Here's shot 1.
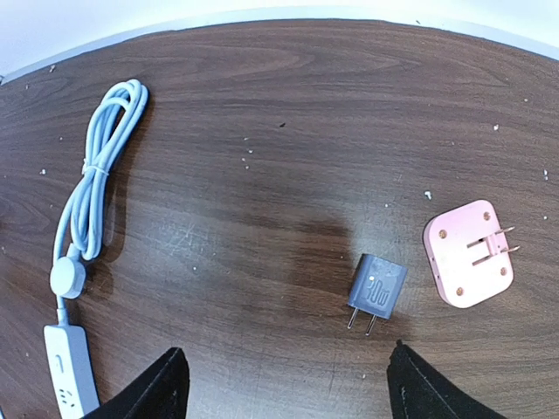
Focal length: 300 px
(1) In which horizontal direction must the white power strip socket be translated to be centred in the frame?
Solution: right
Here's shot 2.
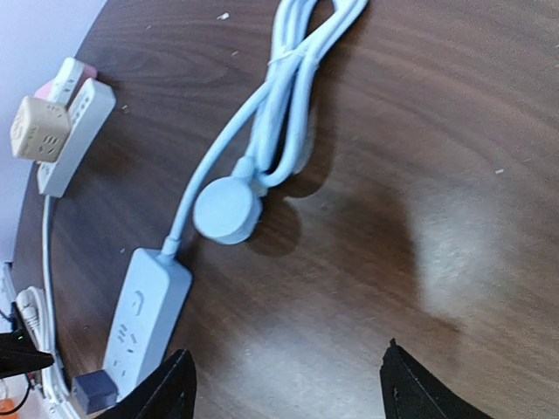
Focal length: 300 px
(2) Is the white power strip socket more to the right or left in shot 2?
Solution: left
